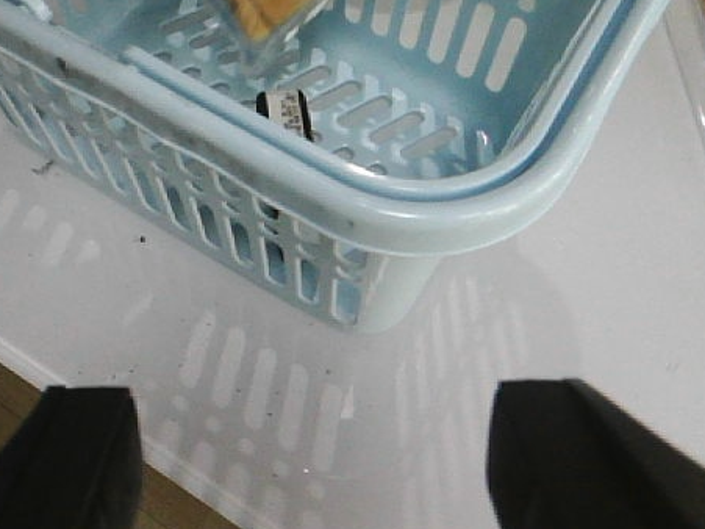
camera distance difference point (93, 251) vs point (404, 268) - 11.2 centimetres
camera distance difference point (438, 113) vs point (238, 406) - 8.5 centimetres
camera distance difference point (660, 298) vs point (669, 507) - 35.3 centimetres
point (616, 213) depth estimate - 45.8 centimetres
